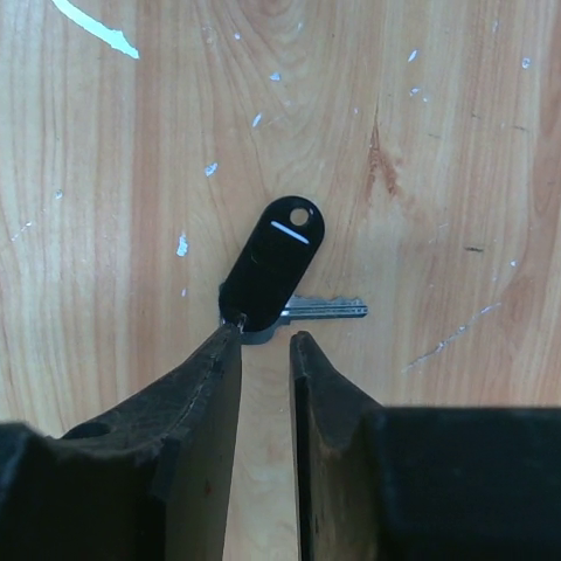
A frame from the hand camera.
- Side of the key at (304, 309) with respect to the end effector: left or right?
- right
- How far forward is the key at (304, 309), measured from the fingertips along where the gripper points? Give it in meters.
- approximately 0.022m
